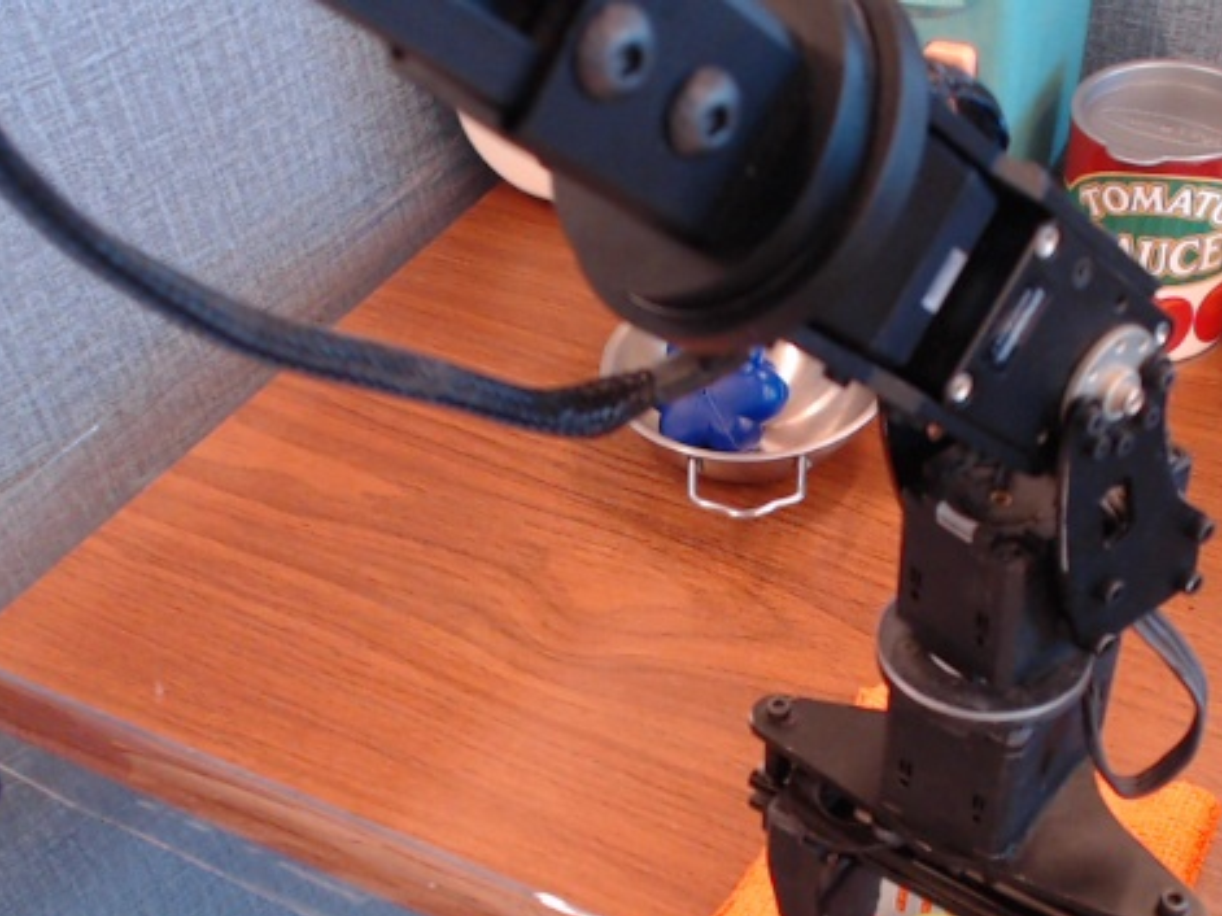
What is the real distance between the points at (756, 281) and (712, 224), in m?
0.008
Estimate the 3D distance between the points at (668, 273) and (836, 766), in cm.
16.9
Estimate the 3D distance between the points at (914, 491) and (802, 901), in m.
0.115
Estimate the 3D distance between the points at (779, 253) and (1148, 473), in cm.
10.1
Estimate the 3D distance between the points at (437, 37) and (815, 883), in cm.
22.9
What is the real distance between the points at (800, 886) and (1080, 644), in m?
0.103
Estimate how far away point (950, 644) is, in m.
0.277
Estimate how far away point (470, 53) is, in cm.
14.1
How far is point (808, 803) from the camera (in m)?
0.336
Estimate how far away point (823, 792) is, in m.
0.334
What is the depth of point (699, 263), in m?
0.167
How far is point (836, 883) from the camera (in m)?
0.346
